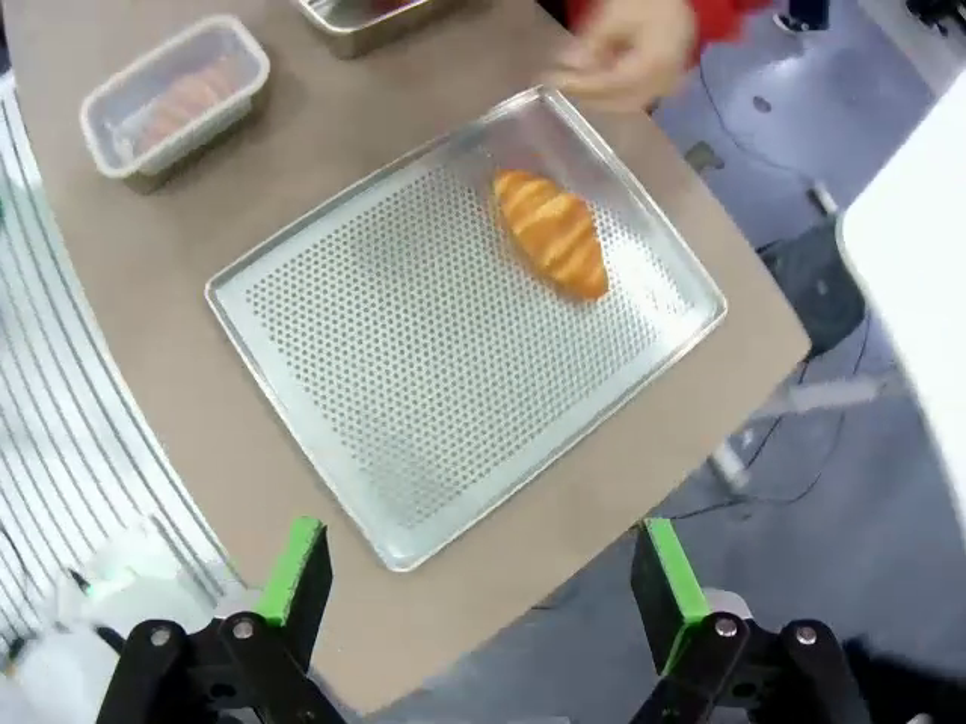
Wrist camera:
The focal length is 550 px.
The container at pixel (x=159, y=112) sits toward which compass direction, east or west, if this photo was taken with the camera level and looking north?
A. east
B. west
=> B. west
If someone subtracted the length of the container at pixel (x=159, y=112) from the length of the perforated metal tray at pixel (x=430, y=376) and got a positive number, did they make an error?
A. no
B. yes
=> A. no
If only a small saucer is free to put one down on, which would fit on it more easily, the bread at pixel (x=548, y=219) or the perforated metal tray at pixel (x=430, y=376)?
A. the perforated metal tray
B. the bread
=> B. the bread
